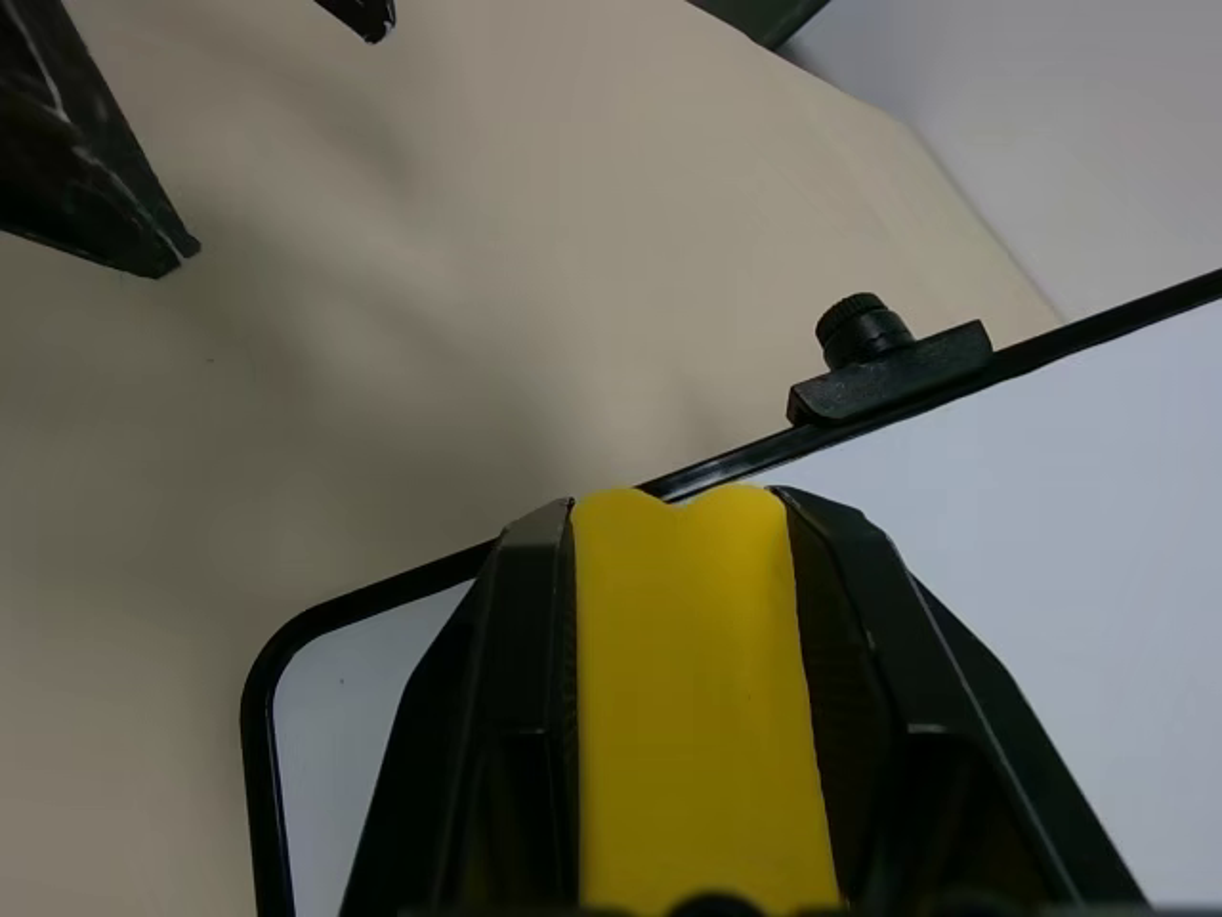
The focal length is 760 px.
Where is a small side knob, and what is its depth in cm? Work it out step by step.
Pixel: (860, 331)
Endpoints: (820, 344), (894, 313)
Size in the image = √((894 − 820)² + (344 − 313)²) = 80 px
Physical size ≈ 1.3 cm
Distance from the camera = focal length × physical size / size in the image = 760 × 1.3 / 80 = 12.3 cm
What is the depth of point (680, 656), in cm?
8.4
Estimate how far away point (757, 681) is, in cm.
8.3
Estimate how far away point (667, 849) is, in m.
0.072
